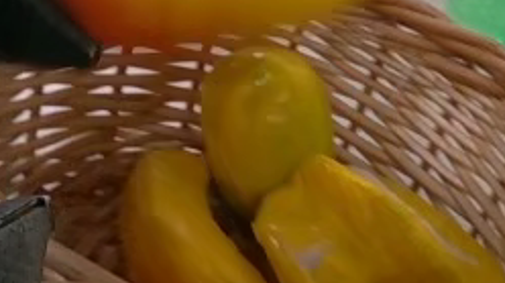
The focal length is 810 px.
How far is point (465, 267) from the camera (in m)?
0.242
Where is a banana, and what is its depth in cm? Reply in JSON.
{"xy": [188, 241], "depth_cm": 25.2}
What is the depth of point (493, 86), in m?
0.274
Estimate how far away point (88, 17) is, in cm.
15.0
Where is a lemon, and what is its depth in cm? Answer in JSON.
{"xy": [263, 121], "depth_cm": 27.3}
